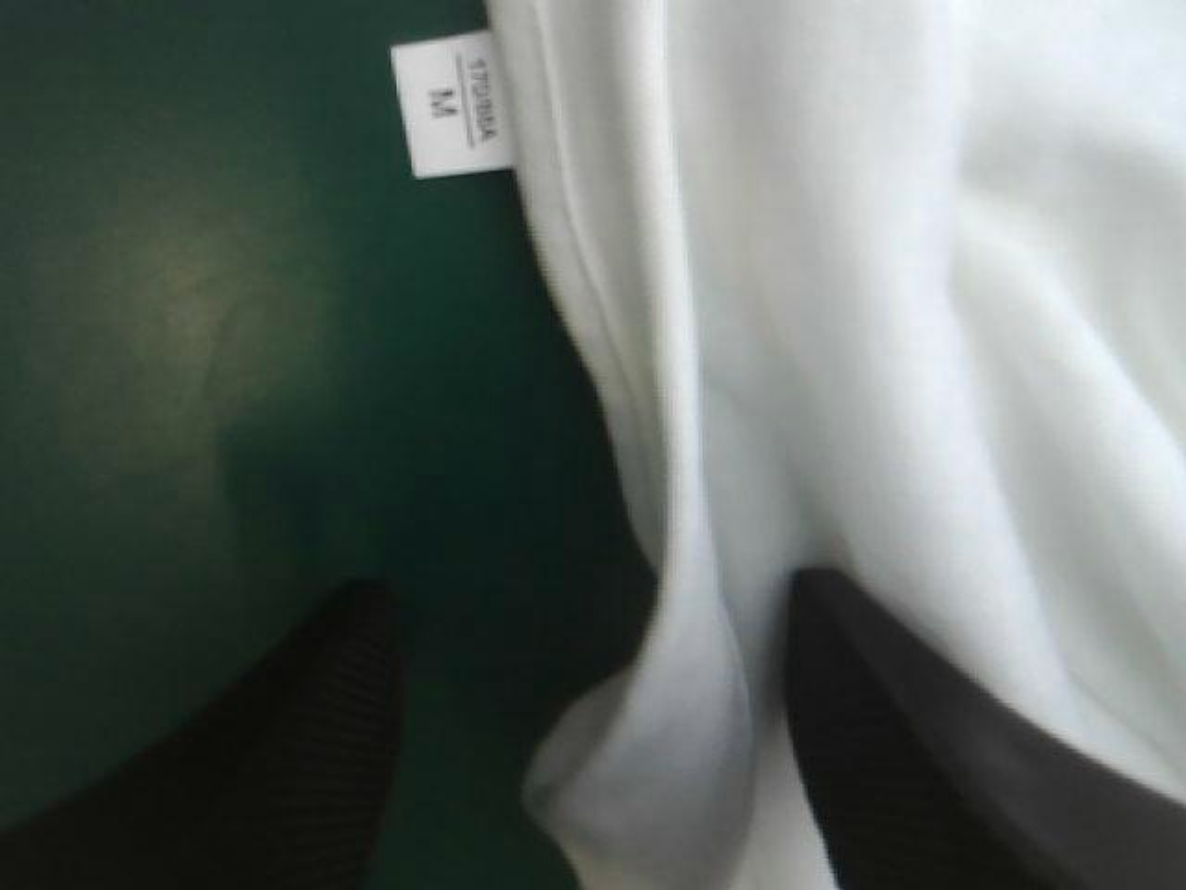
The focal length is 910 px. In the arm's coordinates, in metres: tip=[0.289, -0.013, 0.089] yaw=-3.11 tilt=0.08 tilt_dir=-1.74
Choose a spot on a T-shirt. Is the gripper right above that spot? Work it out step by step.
T-shirt: pixel (890, 334)
Spot straight below the gripper: (596, 616)
Offset right in the picture ≈ 0.035 m
Offset up in the picture ≈ 0.040 m
Picture right, in the arm's axes = (cos(yaw), sin(yaw)) = (cos(-3.11), sin(-3.11)) = (-1.000, -0.032)
Picture up, in the arm's axes = (-sin(yaw), cos(yaw)) = (0.032, -1.000)
Move = offset right × picture right + offset up × picture up = 0.035 × (-1.000, -0.032) + 0.040 × (0.032, -1.000) = (-0.034, -0.041) m
Goal = tip + move = (0.289, -0.013) + (-0.034, -0.041) = (0.255, -0.054) m
Distance to move = √((-0.034)² + (-0.041)²) = 0.053 m
Lined up (within 0.02 m)? 0.053 ≥ 0.02, so no
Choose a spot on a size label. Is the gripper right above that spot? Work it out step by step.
Size label: pixel (449, 110)
Spot straight below the gripper: (596, 616)
Offset right in the picture ≈ -0.015 m
Offset up in the picture ≈ 0.067 m
Picture right, in the arm's axes = (cos(yaw), sin(yaw)) = (cos(-3.11), sin(-3.11)) = (-1.000, -0.032)
Picture up, in the arm's axes = (-sin(yaw), cos(yaw)) = (0.032, -1.000)
Move = offset right × picture right + offset up × picture up = -0.015 × (-1.000, -0.032) + 0.067 × (0.032, -1.000) = (0.017, -0.067) m
Goal = tip + move = (0.289, -0.013) + (0.017, -0.067) = (0.306, -0.080) m
Distance to move = √(0.017² + (-0.067)²) = 0.069 m
Lined up (within 0.02 m)? 0.069 ≥ 0.02, so no
